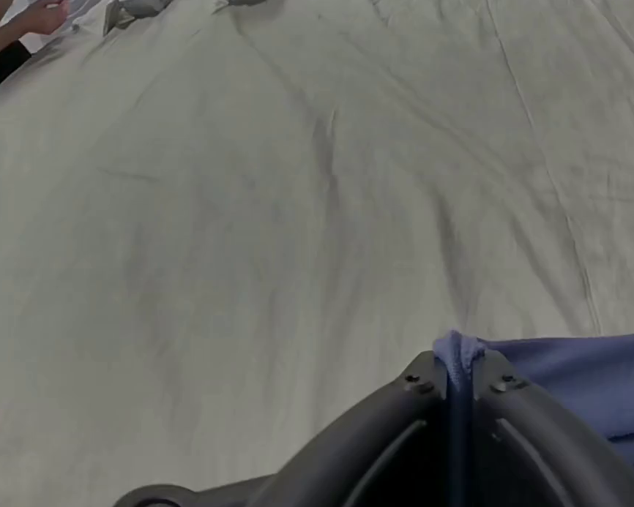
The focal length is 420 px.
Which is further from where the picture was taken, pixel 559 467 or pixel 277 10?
pixel 277 10

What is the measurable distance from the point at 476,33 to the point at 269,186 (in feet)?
1.235

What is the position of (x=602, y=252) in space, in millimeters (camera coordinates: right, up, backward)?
(214, -6, -266)

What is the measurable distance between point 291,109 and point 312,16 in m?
0.254

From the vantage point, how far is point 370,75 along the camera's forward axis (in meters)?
0.444

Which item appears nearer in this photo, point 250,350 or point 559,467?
point 559,467

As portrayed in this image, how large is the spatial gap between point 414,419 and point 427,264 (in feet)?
0.707

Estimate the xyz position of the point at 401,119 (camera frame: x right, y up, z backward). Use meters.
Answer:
(0.080, 0.132, -0.389)

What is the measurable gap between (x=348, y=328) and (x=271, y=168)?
169 millimetres

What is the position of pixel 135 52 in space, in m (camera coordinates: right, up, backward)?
(-0.306, 0.289, -0.582)

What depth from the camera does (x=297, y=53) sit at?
0.500 metres

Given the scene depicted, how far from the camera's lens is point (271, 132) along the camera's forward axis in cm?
40.3

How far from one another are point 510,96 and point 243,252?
1.050ft

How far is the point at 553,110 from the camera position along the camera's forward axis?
0.371 meters

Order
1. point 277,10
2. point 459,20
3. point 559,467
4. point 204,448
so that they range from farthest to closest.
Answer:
point 277,10 → point 459,20 → point 204,448 → point 559,467

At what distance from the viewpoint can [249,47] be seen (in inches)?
20.73

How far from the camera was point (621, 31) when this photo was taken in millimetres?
472

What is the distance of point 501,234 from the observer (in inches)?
11.51

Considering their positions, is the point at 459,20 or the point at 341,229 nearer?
the point at 341,229

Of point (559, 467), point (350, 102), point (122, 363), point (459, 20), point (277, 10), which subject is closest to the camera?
point (559, 467)

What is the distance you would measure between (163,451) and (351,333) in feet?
0.480

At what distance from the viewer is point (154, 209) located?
36.4 cm

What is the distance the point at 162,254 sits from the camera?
0.333 metres
